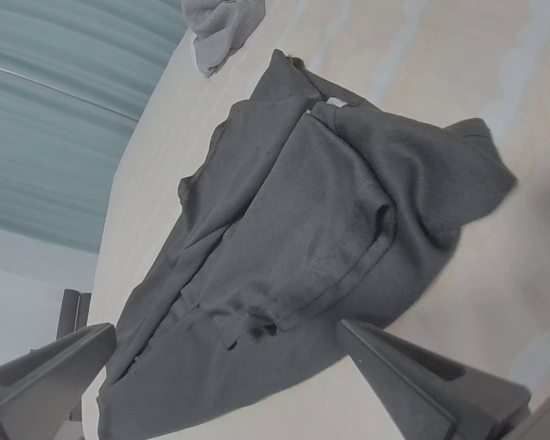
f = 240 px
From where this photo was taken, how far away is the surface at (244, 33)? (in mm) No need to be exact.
roughly 297 millimeters

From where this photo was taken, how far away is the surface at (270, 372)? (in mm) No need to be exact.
roughly 133 millimeters

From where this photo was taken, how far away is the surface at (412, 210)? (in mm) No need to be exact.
roughly 98 millimeters

